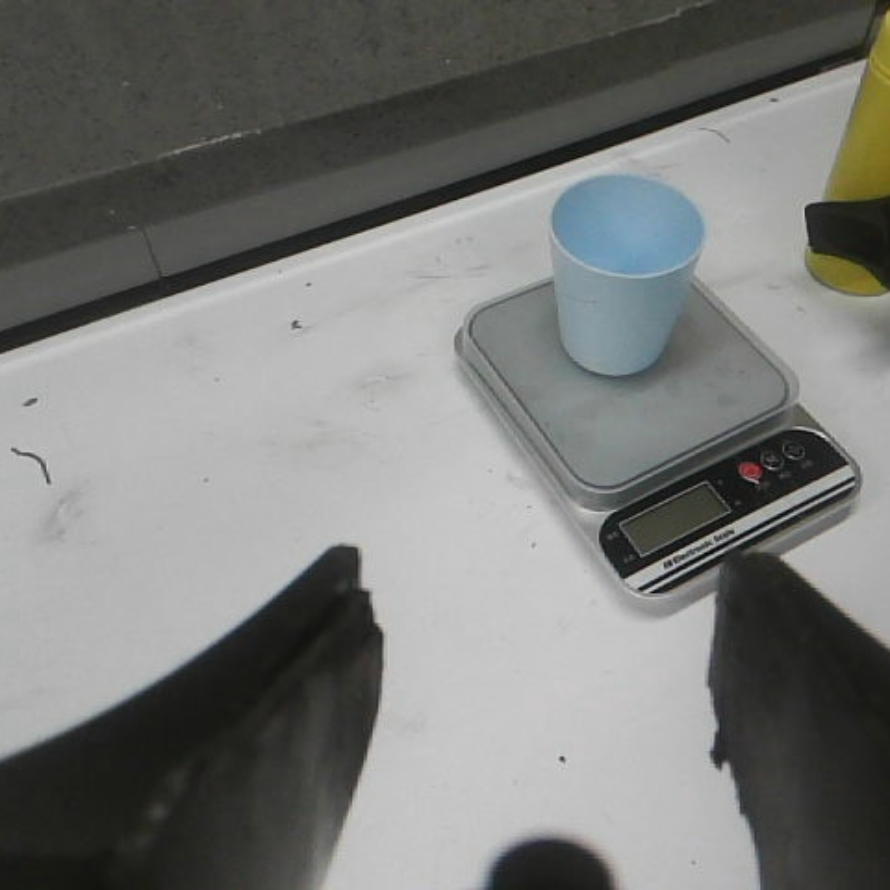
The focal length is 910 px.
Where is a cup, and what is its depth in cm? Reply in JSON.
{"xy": [625, 232], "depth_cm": 46.8}
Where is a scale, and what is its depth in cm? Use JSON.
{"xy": [688, 462], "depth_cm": 45.4}
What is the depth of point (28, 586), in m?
0.430
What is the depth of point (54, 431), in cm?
49.0
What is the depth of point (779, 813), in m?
0.097
